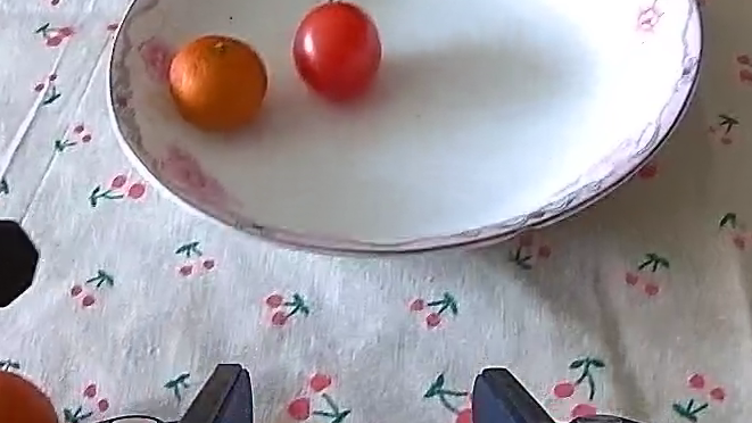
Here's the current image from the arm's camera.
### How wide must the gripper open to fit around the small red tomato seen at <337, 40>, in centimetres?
2.7 centimetres, roughly.

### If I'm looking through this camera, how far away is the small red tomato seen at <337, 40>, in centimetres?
Depth: 24.8 centimetres.

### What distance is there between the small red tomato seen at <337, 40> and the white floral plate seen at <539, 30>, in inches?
approx 2.7 inches

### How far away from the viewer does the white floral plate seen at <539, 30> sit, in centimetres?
It's roughly 27.0 centimetres from the lens.

